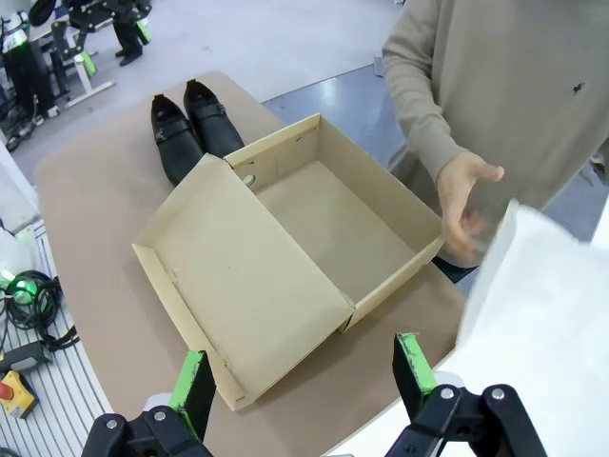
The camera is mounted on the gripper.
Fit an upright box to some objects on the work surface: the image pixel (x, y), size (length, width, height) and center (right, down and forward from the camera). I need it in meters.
1. open cardboard box: [284, 243], [0.418, 0.350, 0.126], [-0.035, 0.020, 0.541] m

